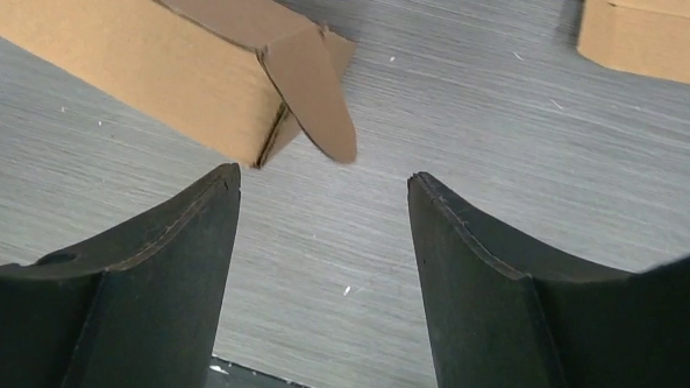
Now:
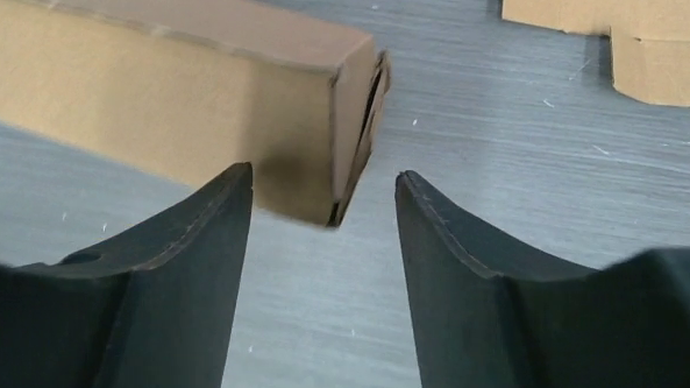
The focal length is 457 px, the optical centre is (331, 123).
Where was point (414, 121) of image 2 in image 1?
[392, 58]
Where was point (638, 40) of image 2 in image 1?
[612, 5]
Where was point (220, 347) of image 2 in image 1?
on the gripper
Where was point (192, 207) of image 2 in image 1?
on the gripper
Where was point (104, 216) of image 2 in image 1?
[99, 113]
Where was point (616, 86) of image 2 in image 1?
[580, 49]
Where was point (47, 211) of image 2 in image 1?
[47, 103]
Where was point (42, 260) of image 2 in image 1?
[43, 146]
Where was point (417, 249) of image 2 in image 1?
on the gripper
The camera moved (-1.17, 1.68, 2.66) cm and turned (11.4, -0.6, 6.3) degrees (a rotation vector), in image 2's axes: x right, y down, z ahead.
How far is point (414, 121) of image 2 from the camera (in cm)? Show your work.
Same point in image 1: (392, 58)
Lens distortion: small
Without the rotation = (392, 58) rotated by (-11.4, 0.6, -6.3) degrees = (394, 143)
Shift in y = 143 − 121 = 22 px
Pixels from centre = 143 − 123 = 20 px
Depth = (focal length × move down − pixels from centre × move ahead) / shift = (457 × 1.68 − 20 × 2.66) / 22 = (767.76 − 53.2) / 22 = 714.56 / 22 = 32.5 cm
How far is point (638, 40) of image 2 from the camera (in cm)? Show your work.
Same point in image 1: (612, 5)
Lens distortion: small
Without the rotation = (612, 5) rotated by (-11.4, 0.6, -6.3) degrees = (599, 69)
Shift in x = 599 − 638 = -39 px
Pixels from centre = 599 − 331 = 268 px
Depth = (focal length × move right − pixels from centre × move ahead) / shift = (457 × (-1.17) − 268 × 2.66) / (-39) = (-534.69 − 712.88) / (-39) = -1247.57 / (-39) = 32.0 cm
